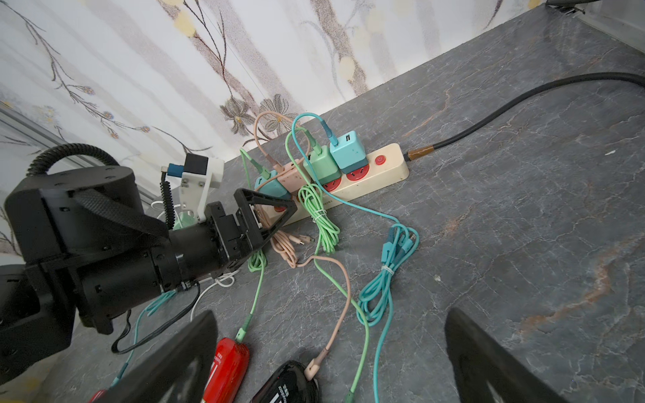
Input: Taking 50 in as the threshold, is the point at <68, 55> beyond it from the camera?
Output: No
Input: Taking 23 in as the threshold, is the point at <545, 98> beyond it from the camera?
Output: No
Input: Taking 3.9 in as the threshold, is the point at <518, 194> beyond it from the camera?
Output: Yes
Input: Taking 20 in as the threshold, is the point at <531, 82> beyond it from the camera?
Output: No
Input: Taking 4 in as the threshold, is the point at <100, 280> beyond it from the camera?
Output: Yes
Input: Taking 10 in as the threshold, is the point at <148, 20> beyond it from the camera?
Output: Yes
